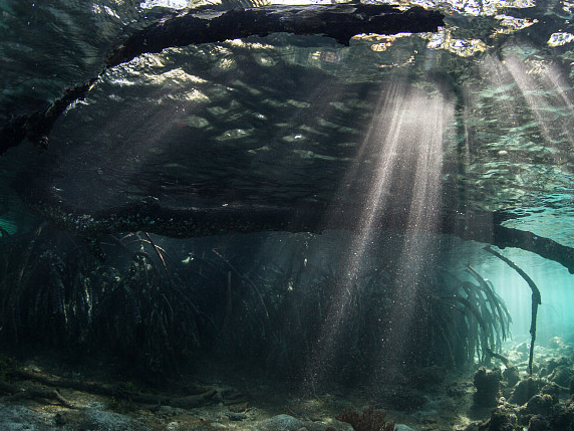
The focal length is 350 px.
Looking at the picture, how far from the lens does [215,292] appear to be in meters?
11.8

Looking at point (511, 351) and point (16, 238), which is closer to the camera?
point (16, 238)

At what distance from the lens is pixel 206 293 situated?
38.2 feet

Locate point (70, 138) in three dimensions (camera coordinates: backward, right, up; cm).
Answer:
(-966, -566, 205)

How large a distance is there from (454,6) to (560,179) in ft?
29.3

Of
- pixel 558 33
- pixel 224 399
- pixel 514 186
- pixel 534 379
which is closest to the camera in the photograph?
pixel 558 33

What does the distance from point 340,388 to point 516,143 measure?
27.5 feet

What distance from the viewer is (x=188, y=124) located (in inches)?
340

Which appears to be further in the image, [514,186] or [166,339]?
[514,186]

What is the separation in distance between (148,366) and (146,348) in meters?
0.41

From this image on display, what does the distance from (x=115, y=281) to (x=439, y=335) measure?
36.2 feet

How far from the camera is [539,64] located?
6.60 m

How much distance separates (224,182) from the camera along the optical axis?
11.2 m

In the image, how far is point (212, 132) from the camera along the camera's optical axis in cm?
884

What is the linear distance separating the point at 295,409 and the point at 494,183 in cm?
943

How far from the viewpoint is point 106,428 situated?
215 inches

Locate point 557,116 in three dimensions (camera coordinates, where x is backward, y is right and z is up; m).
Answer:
(-7.94, 6.43, 2.36)

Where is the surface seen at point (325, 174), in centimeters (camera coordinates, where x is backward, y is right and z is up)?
(-1075, 121, 127)

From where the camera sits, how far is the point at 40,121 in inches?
211

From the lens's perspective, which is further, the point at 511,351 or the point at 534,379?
the point at 511,351

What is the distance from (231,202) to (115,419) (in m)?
7.51

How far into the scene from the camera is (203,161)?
10058mm

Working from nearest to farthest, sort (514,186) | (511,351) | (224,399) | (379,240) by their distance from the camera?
(224,399) → (514,186) → (379,240) → (511,351)
